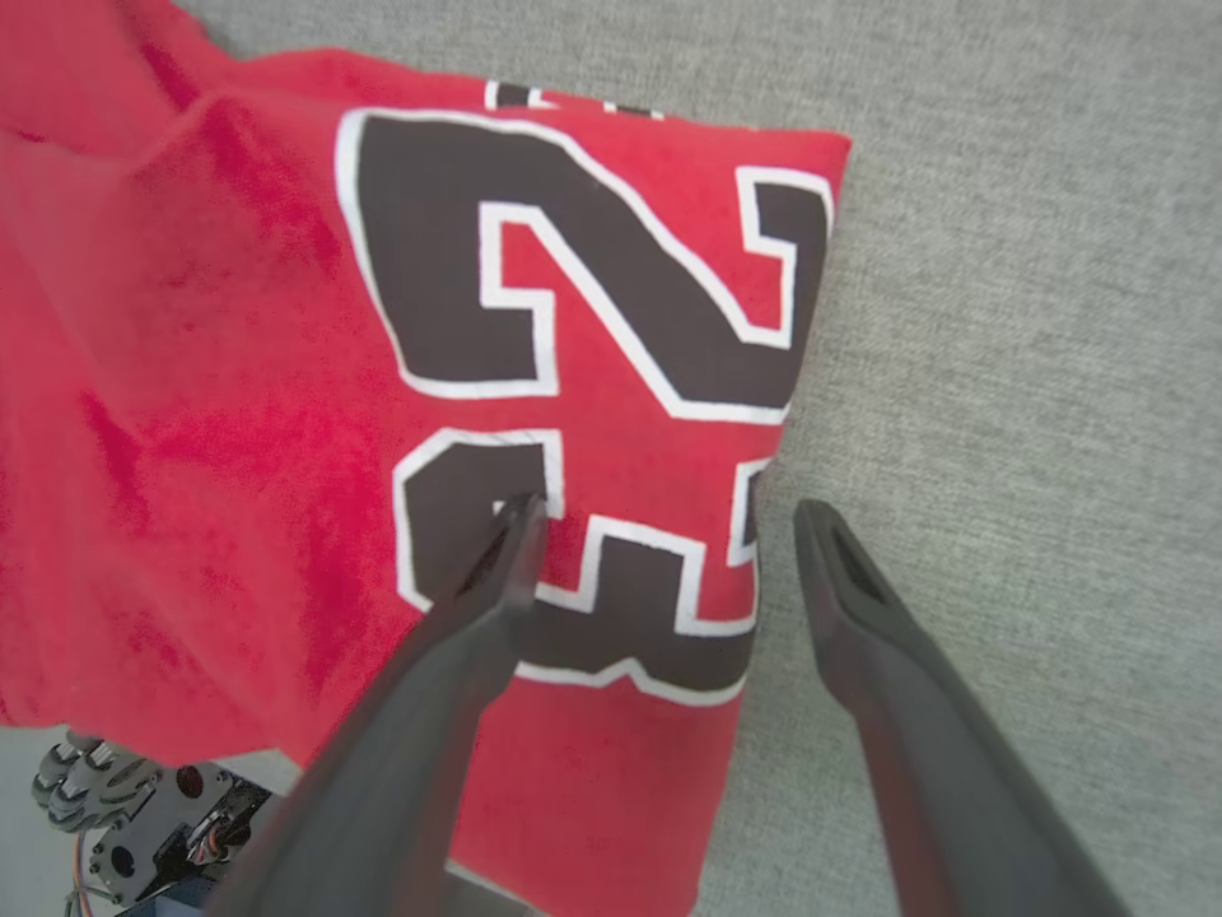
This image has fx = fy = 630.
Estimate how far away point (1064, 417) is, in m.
0.112
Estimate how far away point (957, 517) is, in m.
0.117
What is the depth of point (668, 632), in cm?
10.1
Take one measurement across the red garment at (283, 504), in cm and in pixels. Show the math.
True size: about 15.3 cm
Endpoints: (234, 753), (372, 60)
Size in pixels = sqrt((372 - 234)^2 + (753 - 60)^2) = 707 px
